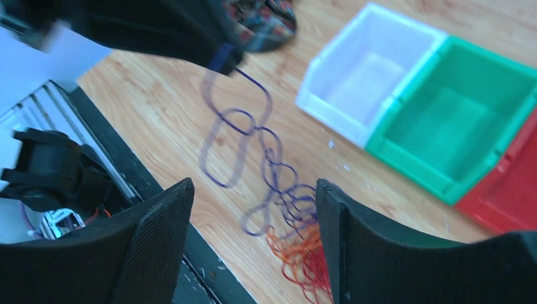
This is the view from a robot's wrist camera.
If the end effector travels 8 inches straight along where it's pointed, does it stop short of the white bin at pixel (366, 66)? Reply YES or NO. -> YES
How far are the gripper fingertips from the green bin at pixel (453, 118)? Use a full sentence. -> Distance from the claw tips to the green bin at pixel (453, 118) is estimated at 14.6 inches.
Looking at the gripper, is the white bin at pixel (366, 66) off to its left or its right? Use a full sentence. -> To line up with the white bin at pixel (366, 66), the gripper must shift right.
